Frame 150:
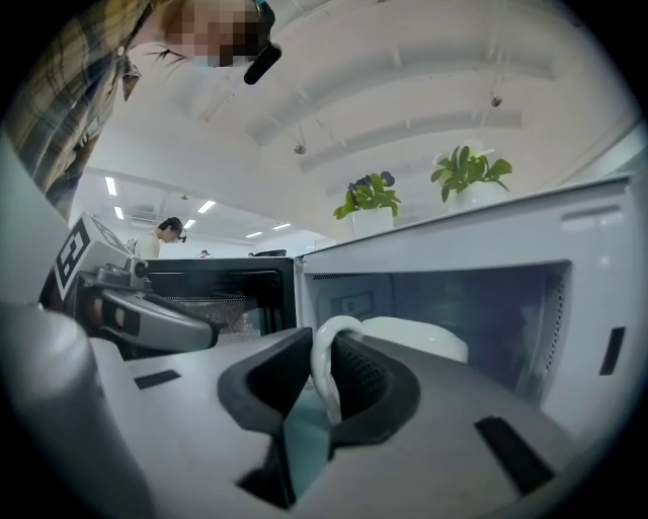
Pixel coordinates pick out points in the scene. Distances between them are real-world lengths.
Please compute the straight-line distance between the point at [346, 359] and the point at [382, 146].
3951 millimetres
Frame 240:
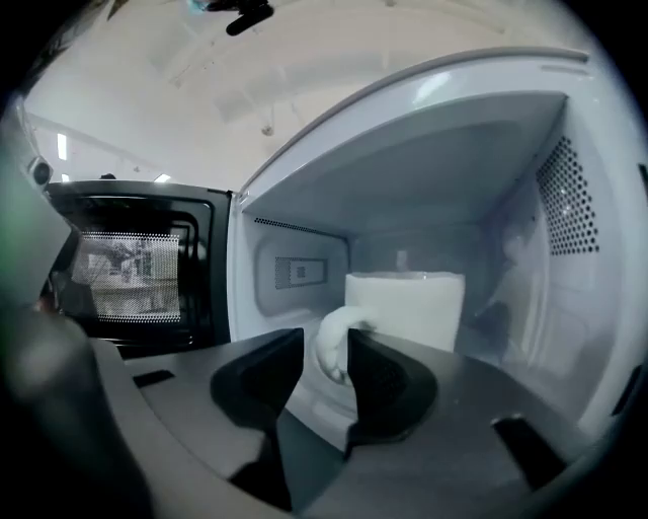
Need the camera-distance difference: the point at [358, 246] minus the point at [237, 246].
182 millimetres
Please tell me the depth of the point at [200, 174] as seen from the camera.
2075 millimetres
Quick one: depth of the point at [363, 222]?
247 millimetres
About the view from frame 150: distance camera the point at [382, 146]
2867 millimetres
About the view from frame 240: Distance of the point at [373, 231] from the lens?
313 millimetres
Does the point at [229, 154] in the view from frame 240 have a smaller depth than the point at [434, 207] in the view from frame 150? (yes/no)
Yes
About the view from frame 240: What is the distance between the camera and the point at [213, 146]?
2025 millimetres
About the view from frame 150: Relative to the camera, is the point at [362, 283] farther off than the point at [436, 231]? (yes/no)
Yes
